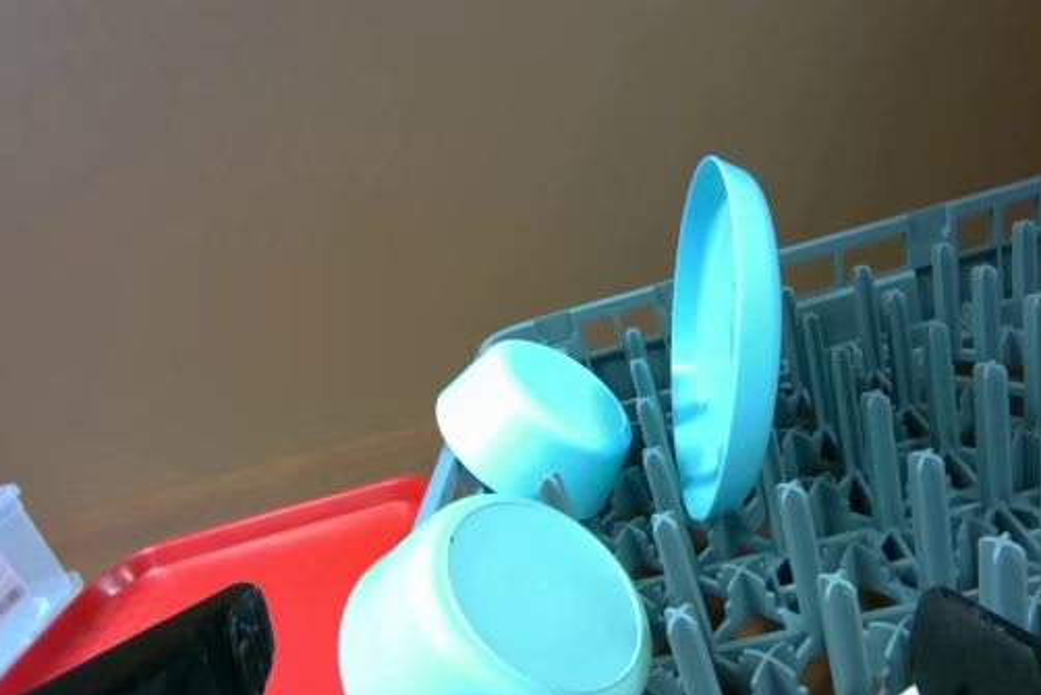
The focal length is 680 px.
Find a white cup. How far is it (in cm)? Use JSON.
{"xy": [494, 629], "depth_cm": 22.0}
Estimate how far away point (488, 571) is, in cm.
23.8
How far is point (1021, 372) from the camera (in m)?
0.428
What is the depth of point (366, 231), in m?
0.597
